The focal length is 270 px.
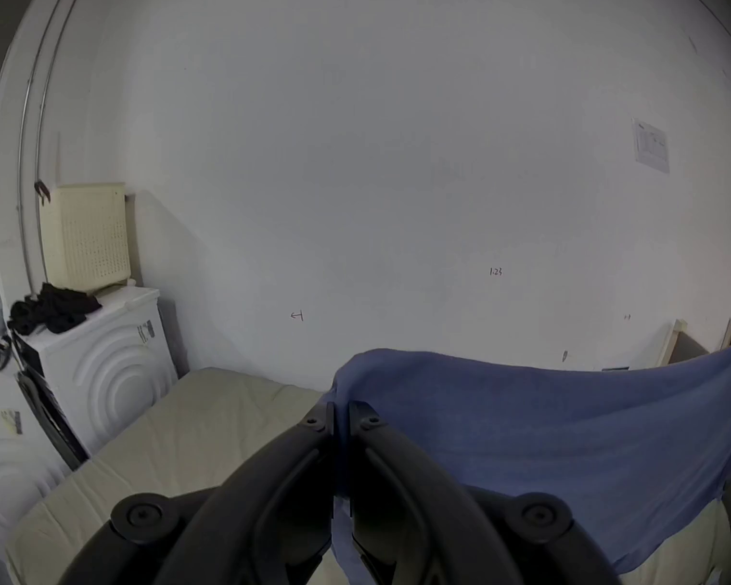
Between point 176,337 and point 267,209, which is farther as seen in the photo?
point 176,337

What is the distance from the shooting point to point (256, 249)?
884mm

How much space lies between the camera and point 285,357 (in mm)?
997

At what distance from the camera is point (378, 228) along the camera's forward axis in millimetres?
798

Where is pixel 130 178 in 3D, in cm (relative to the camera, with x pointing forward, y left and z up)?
(88.7, 109.7, 54.0)

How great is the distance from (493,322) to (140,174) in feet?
5.094

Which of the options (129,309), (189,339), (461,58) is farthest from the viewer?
(189,339)

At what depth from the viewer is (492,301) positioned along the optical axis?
80.1 centimetres

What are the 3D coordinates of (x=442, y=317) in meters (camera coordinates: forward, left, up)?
(0.843, -0.245, -0.078)

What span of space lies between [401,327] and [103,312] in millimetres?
1045

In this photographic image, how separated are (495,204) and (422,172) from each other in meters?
0.233

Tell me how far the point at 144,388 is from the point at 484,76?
1.622m

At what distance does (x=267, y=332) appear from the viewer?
980mm

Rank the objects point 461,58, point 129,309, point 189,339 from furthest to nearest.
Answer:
1. point 189,339
2. point 129,309
3. point 461,58

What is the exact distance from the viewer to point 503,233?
737 mm

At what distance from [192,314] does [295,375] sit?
0.535 meters

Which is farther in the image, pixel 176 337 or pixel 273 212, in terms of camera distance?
pixel 176 337

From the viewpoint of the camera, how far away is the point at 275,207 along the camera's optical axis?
0.828 m

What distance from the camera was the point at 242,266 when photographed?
2.999 ft

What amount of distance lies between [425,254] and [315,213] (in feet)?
1.173

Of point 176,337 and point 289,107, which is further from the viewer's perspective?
point 176,337

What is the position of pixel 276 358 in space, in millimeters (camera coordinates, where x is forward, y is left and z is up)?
(1008, 344, -260)

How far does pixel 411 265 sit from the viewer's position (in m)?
0.813
